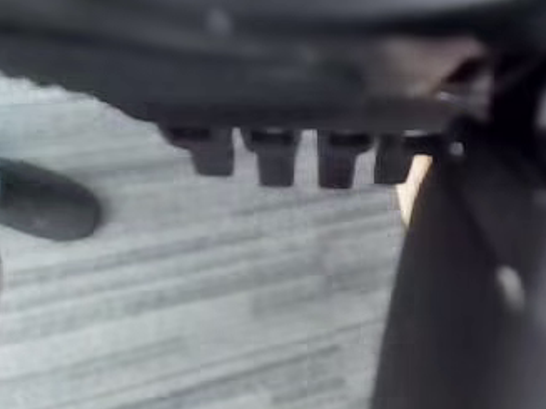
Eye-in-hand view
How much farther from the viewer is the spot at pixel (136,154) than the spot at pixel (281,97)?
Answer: 20.6in.
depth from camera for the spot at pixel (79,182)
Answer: 22.4in.
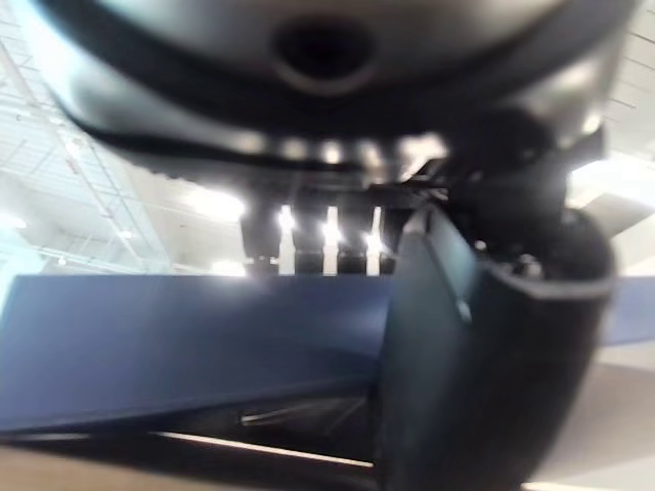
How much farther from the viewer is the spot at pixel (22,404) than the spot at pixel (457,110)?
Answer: 0.9in.
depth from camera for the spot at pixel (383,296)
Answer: 3.8in.
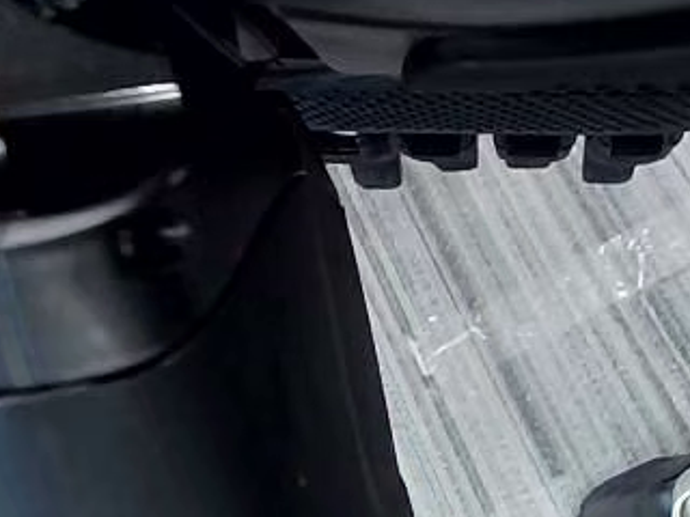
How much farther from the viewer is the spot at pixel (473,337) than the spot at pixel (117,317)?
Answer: 22.1in.
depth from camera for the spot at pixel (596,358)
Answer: 22.2in.
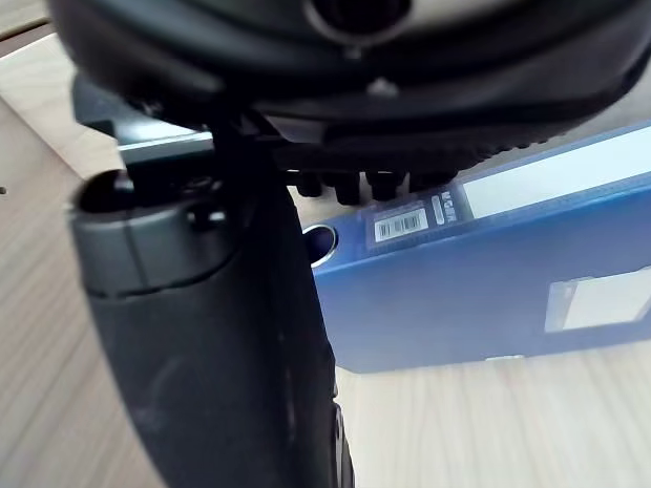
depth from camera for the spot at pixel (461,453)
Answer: 8.8in.
